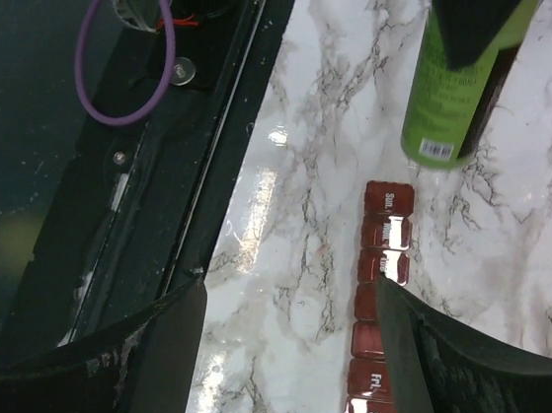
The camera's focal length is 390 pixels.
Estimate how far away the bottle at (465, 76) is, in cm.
21.0
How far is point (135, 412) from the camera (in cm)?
8.8
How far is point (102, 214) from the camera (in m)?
0.349
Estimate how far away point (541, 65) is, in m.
0.356
